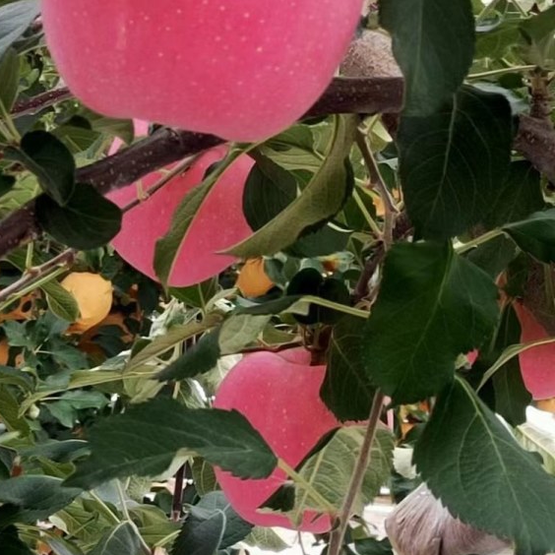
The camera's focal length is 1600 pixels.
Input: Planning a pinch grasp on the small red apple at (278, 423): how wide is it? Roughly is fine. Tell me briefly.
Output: Close to 0.09 m.
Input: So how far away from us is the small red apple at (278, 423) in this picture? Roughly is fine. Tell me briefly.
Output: Approximately 0.83 m.
